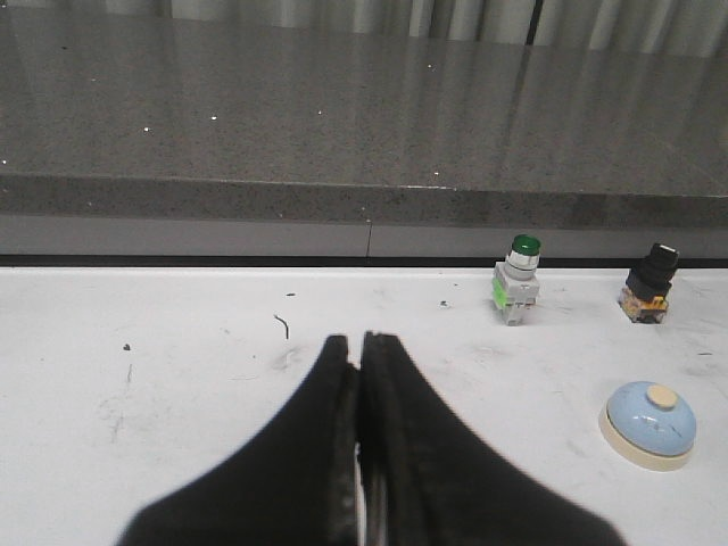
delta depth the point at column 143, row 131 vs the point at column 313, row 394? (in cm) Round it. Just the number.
48
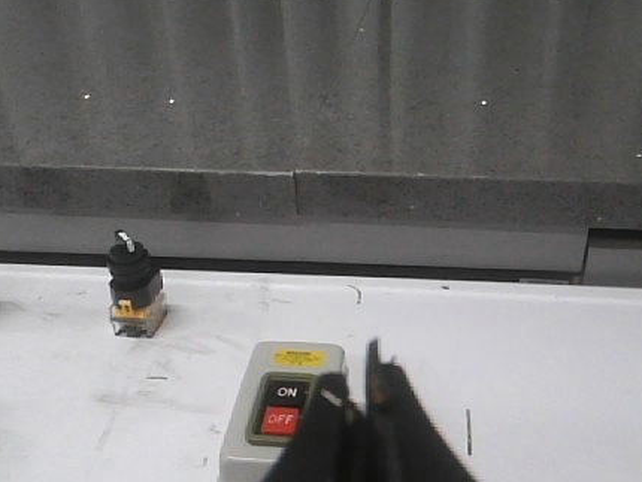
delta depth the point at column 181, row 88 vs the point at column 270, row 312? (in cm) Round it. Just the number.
17
